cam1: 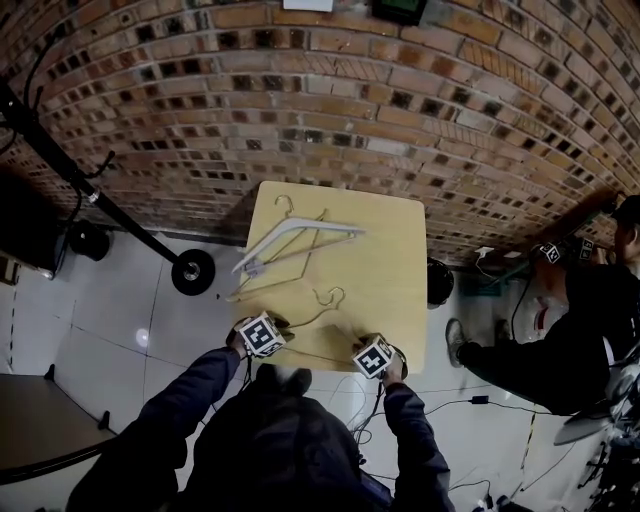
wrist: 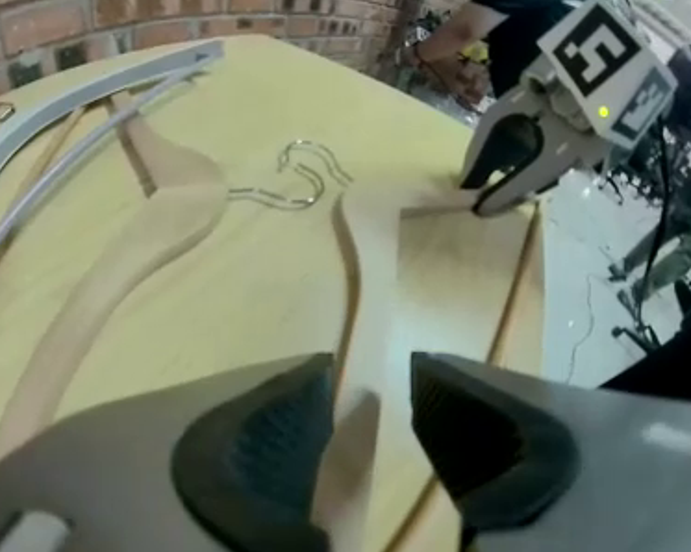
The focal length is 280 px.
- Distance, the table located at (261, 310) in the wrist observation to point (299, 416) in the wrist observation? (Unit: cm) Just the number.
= 7.4
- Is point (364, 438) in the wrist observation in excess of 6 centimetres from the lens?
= Yes
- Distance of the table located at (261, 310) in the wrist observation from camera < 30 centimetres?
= Yes
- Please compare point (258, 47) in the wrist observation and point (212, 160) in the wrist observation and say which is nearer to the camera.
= point (212, 160) in the wrist observation
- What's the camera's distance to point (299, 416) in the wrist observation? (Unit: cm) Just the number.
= 8.1
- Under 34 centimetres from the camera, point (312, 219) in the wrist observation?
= Yes
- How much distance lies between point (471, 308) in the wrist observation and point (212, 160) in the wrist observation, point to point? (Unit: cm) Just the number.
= 20.9
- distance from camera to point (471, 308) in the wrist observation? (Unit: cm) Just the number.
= 17.8
